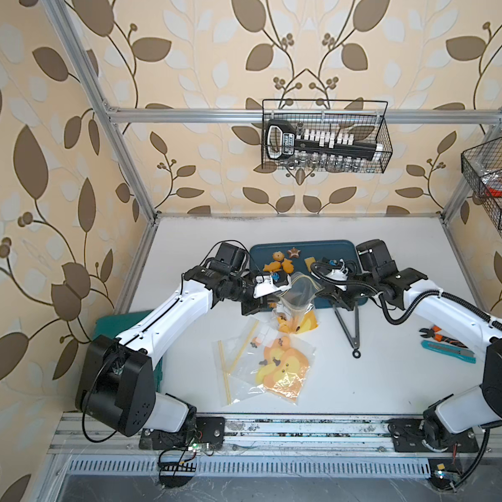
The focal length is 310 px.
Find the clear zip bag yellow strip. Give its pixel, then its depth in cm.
(240, 355), 88.3 cm
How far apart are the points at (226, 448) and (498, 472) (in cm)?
62.5
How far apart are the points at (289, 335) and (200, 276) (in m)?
0.406
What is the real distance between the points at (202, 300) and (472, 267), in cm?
100.2
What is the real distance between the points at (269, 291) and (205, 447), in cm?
40.0
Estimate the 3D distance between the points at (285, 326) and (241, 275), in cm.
26.8
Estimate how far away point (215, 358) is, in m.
0.878
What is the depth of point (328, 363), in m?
0.856
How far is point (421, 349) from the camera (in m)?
0.898
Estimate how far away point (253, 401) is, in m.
0.807
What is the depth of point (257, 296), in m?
0.728
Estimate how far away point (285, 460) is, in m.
0.721
